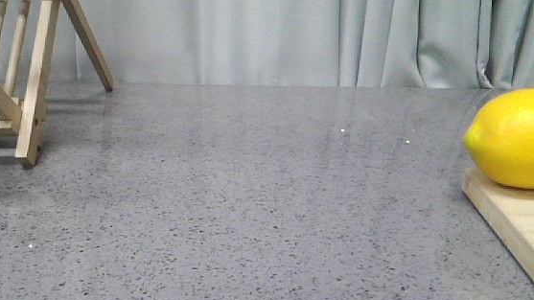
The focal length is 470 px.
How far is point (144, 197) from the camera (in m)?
0.352
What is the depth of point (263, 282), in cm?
25.9
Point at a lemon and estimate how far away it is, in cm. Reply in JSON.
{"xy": [499, 140], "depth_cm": 29.5}
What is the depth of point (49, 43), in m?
0.439
